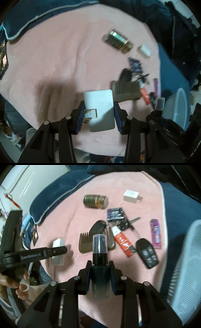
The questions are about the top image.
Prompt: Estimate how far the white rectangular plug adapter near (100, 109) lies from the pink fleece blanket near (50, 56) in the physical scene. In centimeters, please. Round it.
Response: roughly 15 cm

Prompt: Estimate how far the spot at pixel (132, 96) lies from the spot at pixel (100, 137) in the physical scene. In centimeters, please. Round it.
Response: roughly 13 cm

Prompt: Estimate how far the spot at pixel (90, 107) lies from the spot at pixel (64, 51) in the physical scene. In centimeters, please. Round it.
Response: roughly 14 cm

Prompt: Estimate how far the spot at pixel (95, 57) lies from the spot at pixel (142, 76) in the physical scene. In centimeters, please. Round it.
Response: roughly 16 cm

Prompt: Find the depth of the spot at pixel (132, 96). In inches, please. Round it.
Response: I'd say 7 in.

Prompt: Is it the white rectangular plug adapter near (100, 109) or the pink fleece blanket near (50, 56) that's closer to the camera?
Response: the white rectangular plug adapter

